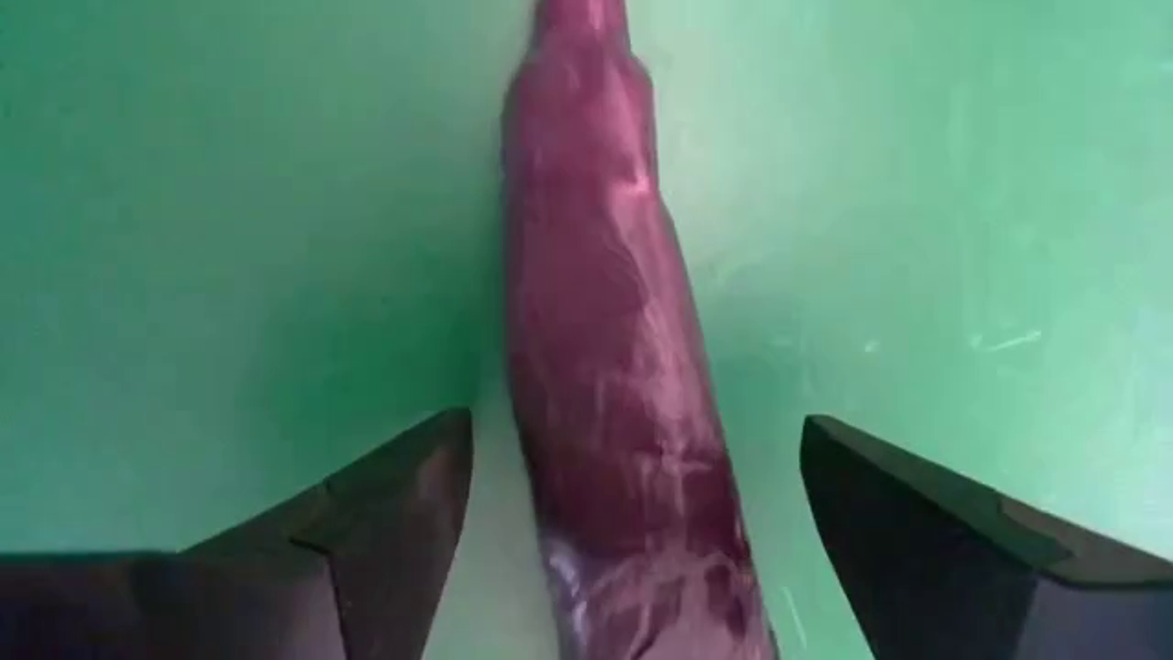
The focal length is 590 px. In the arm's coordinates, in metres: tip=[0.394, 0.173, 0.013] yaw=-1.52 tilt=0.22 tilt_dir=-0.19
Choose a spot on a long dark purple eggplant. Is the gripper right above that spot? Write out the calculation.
Long dark purple eggplant: pixel (614, 367)
Going straight down, the gripper lands at: (647, 433)
Gap right in the picture: about -0.007 m
Gap up in the picture: about 0.015 m
Picture right, in the arm's axes = (cos(yaw), sin(yaw)) = (cos(-1.52), sin(-1.52)) = (0.051, -0.999)
Picture up, in the arm's axes = (-sin(yaw), cos(yaw)) = (0.999, 0.051)
Move = gap right * picture right + gap up * picture up = -0.007 * (0.051, -0.999) + 0.015 * (0.999, 0.051) = (0.015, 0.008) m
New position = tip + move = (0.394, 0.173) + (0.015, 0.008) = (0.409, 0.181) m
Distance to move = sqrt(0.015^2 + 0.008^2) = 0.017 m
Lined up (within 0.02 m)? 0.017 < 0.02, so yes
